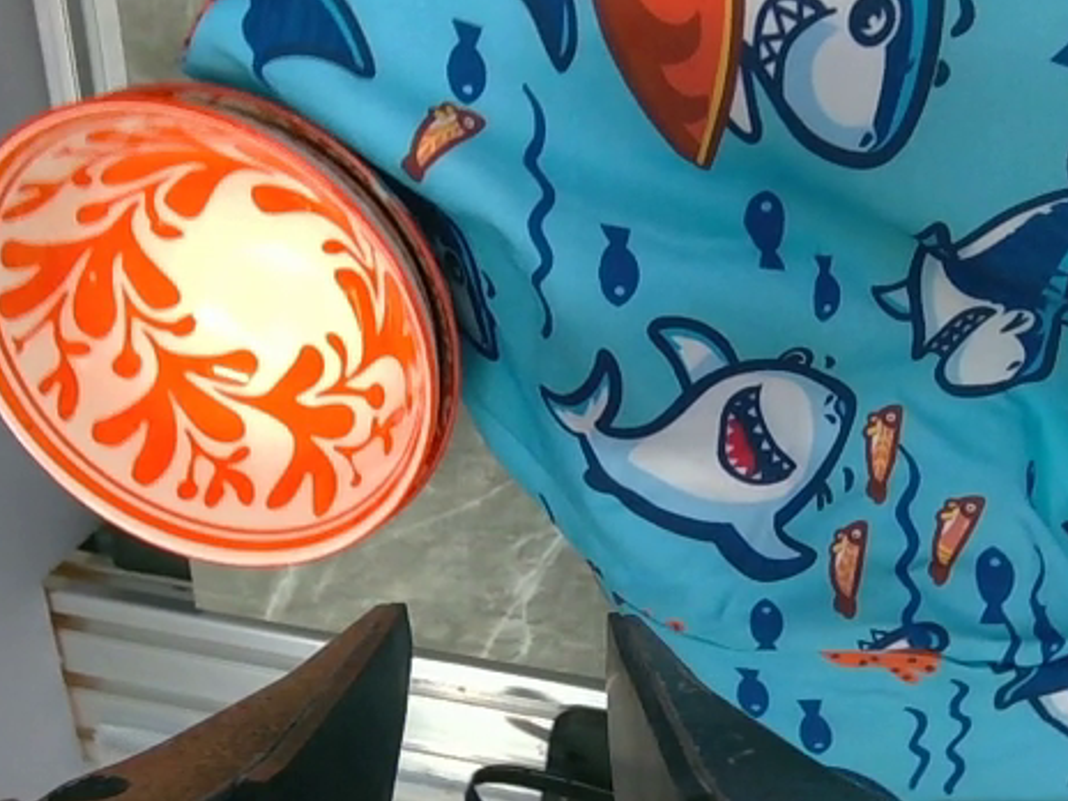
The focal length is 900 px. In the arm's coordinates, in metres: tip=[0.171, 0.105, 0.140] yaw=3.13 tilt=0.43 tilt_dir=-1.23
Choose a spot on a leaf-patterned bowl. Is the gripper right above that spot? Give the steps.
Leaf-patterned bowl: pixel (206, 314)
Spot straight below the gripper: (567, 458)
Offset right in the picture ~ -0.105 m
Offset up in the picture ~ 0.020 m
Picture right, in the arm's axes = (cos(yaw), sin(yaw)) = (cos(3.13), sin(3.13)) = (-1.000, 0.012)
Picture up, in the arm's axes = (-sin(yaw), cos(yaw)) = (-0.012, -1.000)
Move = offset right * picture right + offset up * picture up = -0.105 * (-1.000, 0.012) + 0.020 * (-0.012, -1.000) = (0.105, -0.021) m
Target = tip + move = (0.171, 0.105) + (0.105, -0.021) = (0.276, 0.084) m
Length of the move = sqrt(0.105**2 + (-0.021)**2) = 0.107 m
Lined up (within 0.02 m)? 0.107 >= 0.02, so no
